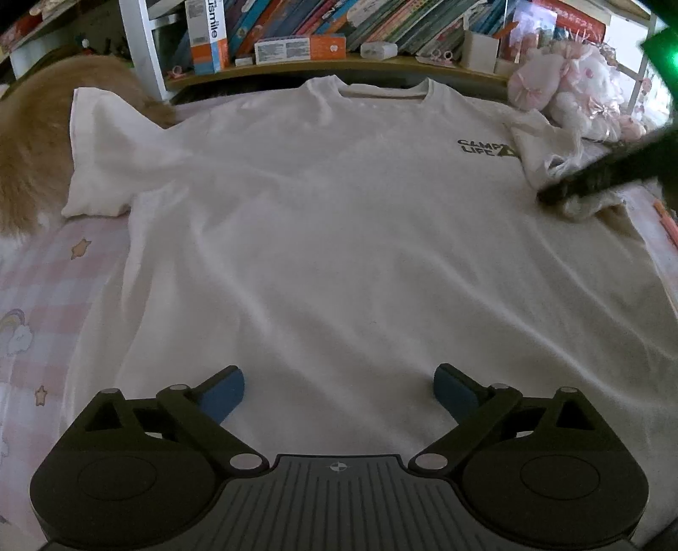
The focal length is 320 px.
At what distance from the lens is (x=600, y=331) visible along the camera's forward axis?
161 millimetres

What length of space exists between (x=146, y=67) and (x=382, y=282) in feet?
1.71

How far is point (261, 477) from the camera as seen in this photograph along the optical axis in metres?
0.06

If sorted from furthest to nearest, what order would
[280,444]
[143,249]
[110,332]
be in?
1. [143,249]
2. [110,332]
3. [280,444]

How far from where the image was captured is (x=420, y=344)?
163 mm

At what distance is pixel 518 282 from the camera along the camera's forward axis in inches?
7.36

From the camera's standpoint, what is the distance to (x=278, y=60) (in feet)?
1.31

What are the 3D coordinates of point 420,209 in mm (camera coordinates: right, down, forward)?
(60, -62, 227)

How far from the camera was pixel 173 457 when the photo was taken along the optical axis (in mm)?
56

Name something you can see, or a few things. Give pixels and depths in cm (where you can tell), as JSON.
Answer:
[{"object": "white T-shirt", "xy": [322, 221], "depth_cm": 21.8}, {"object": "bed", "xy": [47, 288]}]

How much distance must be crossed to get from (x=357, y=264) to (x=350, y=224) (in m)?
0.04

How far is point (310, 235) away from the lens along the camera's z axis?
0.21 metres

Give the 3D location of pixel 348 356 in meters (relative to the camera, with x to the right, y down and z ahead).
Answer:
(0.005, 0.032, 0.159)

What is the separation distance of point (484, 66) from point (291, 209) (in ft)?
1.51

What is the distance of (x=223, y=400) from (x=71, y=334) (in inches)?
6.17

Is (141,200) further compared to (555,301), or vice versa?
(141,200)

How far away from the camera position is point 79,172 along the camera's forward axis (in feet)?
0.81

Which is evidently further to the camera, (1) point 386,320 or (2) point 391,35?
(2) point 391,35
